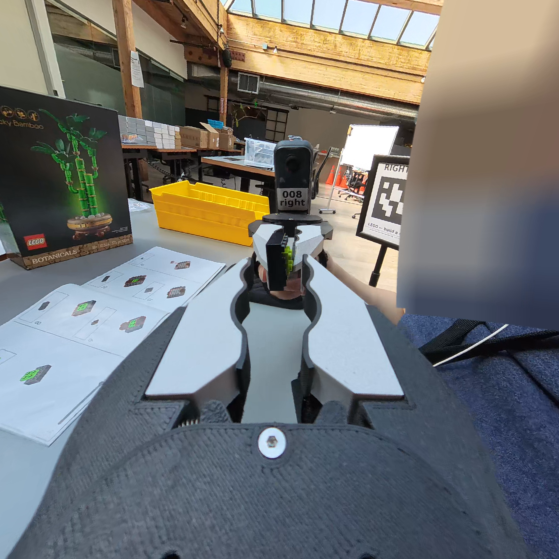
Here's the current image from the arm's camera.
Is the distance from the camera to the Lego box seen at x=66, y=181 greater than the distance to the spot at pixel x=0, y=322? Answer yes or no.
yes

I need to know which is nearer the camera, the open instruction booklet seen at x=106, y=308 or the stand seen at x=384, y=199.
open instruction booklet

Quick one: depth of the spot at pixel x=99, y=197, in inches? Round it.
18

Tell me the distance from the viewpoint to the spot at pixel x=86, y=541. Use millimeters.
38

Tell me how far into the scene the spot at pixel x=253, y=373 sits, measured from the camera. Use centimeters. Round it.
30

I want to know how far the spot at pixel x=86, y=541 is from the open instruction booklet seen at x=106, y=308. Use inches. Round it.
15

